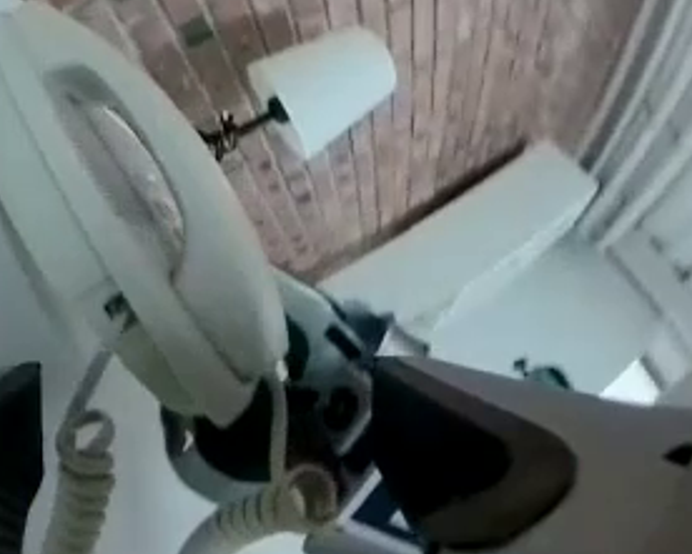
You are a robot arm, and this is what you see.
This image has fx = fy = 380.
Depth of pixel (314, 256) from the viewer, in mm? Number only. 1234
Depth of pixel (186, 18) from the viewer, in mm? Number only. 386
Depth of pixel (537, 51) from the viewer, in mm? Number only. 962
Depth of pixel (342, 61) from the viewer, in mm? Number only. 432
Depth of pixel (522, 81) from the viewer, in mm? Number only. 1048
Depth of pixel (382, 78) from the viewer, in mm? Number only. 470
